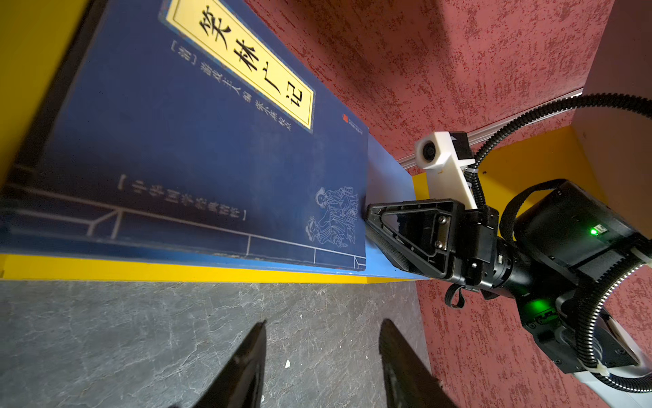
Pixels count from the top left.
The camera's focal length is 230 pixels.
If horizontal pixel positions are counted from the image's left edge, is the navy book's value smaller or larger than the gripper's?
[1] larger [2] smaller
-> 2
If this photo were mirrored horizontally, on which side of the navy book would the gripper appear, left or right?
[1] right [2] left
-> 2
